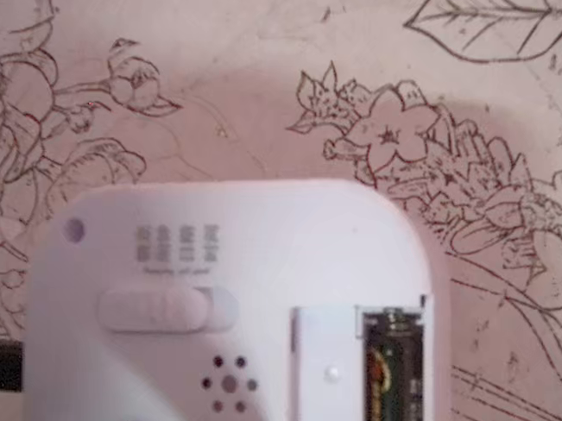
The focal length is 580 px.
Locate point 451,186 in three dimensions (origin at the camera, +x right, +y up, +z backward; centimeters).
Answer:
(4.2, 0.5, -13.8)

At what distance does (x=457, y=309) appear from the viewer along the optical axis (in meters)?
0.13

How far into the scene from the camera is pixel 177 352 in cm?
10.4

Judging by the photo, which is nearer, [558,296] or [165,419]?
[165,419]

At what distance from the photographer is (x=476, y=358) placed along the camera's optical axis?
131 millimetres

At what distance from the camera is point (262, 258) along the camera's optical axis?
101 millimetres

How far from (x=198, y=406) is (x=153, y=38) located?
102 millimetres

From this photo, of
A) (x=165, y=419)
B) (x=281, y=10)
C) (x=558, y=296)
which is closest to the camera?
(x=165, y=419)

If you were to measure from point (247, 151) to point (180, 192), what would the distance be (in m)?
0.05

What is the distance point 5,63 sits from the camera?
0.18 meters

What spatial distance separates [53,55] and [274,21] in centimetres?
6.3

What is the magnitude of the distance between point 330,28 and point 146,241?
0.07 metres

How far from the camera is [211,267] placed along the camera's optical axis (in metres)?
0.10

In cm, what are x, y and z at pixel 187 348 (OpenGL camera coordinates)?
(-1.5, -2.3, -10.4)

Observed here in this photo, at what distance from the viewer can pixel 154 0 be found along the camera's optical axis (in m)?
0.17

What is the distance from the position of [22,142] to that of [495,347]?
138 mm

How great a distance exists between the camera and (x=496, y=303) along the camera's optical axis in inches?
5.14

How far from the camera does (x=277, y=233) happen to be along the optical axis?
101 millimetres

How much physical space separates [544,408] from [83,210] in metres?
0.10

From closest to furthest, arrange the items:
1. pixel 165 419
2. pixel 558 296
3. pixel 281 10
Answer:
pixel 165 419 < pixel 558 296 < pixel 281 10

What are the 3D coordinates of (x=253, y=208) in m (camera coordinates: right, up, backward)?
(-0.004, 0.000, -0.103)

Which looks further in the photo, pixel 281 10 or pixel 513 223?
pixel 281 10
